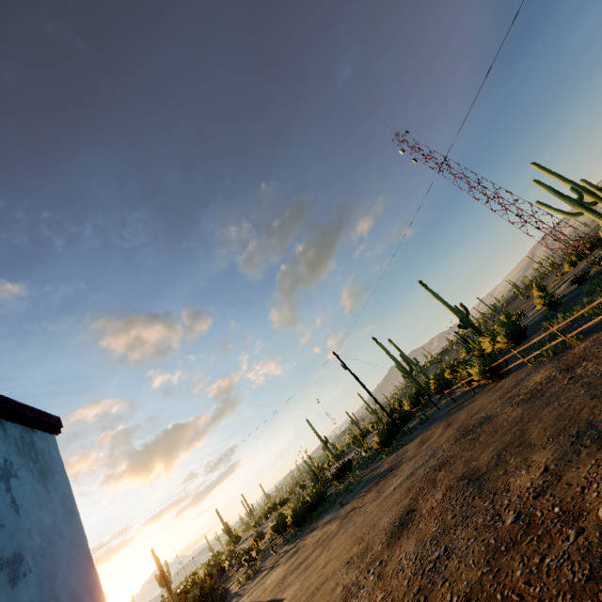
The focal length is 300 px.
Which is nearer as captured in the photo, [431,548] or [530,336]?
[431,548]

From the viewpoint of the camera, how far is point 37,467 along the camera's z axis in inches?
140

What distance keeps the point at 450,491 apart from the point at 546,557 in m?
3.91

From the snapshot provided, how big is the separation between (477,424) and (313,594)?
7407 millimetres

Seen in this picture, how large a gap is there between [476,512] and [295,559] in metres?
12.5

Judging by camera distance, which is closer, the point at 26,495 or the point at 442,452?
the point at 26,495

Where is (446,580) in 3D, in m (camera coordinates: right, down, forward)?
(2.09, 4.03, 4.34)

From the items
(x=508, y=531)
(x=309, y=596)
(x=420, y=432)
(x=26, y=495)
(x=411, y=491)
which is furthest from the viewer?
(x=420, y=432)

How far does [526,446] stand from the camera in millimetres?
6125

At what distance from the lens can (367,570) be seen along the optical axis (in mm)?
6660

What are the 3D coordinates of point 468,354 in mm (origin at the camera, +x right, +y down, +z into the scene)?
(35630, 11278, 63875)

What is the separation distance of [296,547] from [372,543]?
11.2 metres

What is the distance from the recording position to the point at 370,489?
50.2 ft

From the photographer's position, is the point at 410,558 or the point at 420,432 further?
the point at 420,432

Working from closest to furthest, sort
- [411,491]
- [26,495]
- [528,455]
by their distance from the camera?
[26,495]
[528,455]
[411,491]

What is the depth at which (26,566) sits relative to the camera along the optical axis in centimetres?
270

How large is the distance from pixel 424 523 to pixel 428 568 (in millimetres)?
1728

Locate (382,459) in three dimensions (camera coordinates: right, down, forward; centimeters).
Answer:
(577, 1123, 2133)

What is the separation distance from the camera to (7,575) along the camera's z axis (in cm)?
249

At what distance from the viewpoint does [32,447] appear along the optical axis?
368cm

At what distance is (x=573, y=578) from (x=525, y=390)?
28.1 ft

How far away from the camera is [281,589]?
1115 centimetres

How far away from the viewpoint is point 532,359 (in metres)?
13.1
